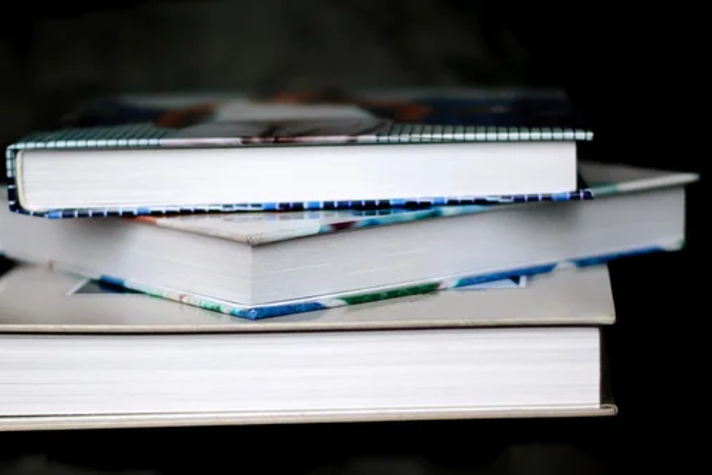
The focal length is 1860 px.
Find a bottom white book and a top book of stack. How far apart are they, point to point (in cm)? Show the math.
Bottom white book: at (263, 363), depth: about 46.1 cm
Top book of stack: at (297, 153), depth: about 49.4 cm
Gap across the image: about 5.5 cm
Depth gap = 49.4 - 46.1 = 3.3 cm
Distance = sqrt(gap across the image^2 + depth gap^2) = sqrt(5.5^2 + 3.3^2) = 6.4 cm
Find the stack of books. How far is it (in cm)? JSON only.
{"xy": [297, 265], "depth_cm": 46.8}
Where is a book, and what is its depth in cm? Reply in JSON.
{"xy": [345, 243], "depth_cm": 47.7}
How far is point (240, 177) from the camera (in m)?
0.497
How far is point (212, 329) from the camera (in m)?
0.455
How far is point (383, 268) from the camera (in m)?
0.486
